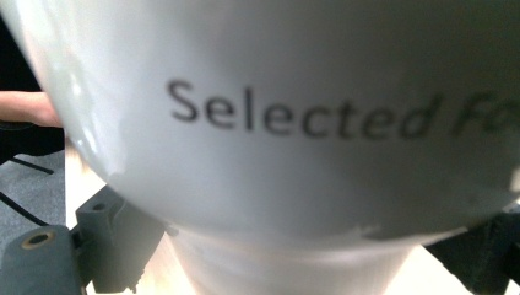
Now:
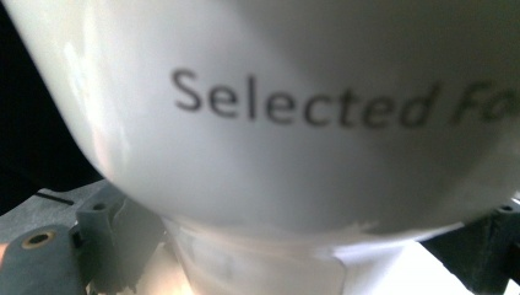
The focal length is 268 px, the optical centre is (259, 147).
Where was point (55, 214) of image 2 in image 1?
[34, 183]
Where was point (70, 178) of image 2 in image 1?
[49, 142]
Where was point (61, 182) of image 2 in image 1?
[42, 148]
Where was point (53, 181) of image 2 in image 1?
[30, 144]
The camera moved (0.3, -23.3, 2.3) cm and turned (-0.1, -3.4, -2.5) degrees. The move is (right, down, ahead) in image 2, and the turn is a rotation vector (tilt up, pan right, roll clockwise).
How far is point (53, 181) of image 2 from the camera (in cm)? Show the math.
Same point in image 1: (30, 144)
Lens distortion: small
Corrected for the turn = (30, 144) rotated by (0.1, 3.4, 2.5) degrees = (57, 134)
Shift in y = 134 − 181 = -47 px
Pixels from centre = 134 − 147 = -13 px
Depth = (focal length × move down − pixels from centre × move ahead) ÷ shift = (268 × (-23.3) − (-13) × 2.3) ÷ (-47) = (-6244.4 − (-29.9)) ÷ (-47) = -6214.5 ÷ (-47) = 132.2 cm
